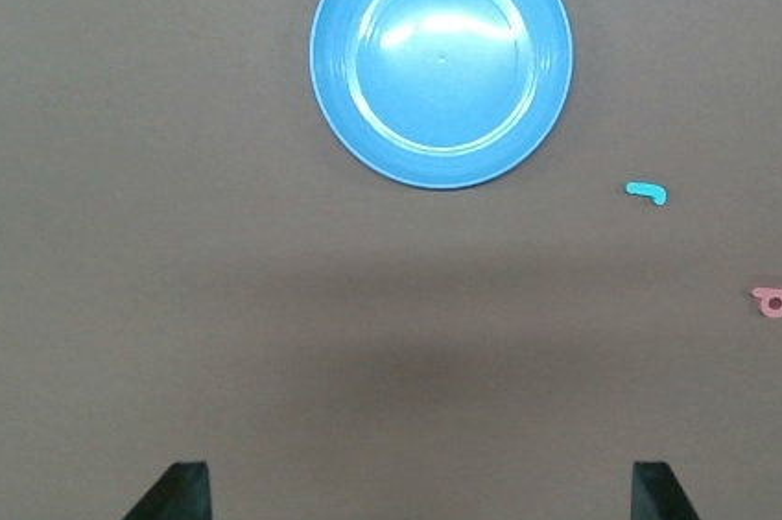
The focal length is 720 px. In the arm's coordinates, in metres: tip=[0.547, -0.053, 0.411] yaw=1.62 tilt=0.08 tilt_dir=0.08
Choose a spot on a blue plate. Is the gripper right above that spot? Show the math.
Blue plate: pixel (441, 54)
Spot straight below the gripper: (454, 200)
Offset right in the image ≈ -0.008 m
Offset up in the image ≈ 0.115 m
Image right, in the arm's axes = (cos(yaw), sin(yaw)) = (cos(1.62), sin(1.62)) = (-0.049, 0.999)
Image up, in the arm's axes = (-sin(yaw), cos(yaw)) = (-0.999, -0.049)
Move = offset right × image right + offset up × image up = -0.008 × (-0.049, 0.999) + 0.115 × (-0.999, -0.049) = (-0.114, -0.014) m
New position = tip + move = (0.547, -0.053) + (-0.114, -0.014) = (0.433, -0.067) m
Length of the move = √((-0.114)² + (-0.014)²) = 0.115 m
Lined up (within 0.02 m)? 0.115 ≥ 0.02, so no
